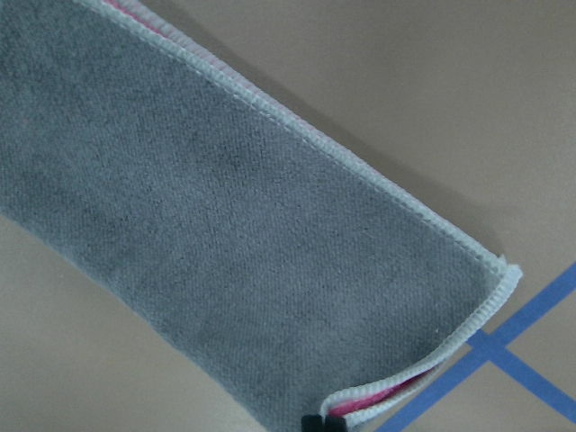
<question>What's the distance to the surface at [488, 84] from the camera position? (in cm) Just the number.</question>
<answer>16.5</answer>
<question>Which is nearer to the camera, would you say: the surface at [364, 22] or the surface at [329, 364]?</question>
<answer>surface at [364, 22]</answer>
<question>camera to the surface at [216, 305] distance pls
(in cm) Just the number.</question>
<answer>19.7</answer>
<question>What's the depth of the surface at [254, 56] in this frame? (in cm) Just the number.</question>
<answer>17.3</answer>
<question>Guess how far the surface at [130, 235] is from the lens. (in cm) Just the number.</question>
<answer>19.5</answer>
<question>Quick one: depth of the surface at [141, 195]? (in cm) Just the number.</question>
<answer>19.1</answer>
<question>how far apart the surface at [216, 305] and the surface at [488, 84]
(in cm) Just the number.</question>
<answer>15.2</answer>
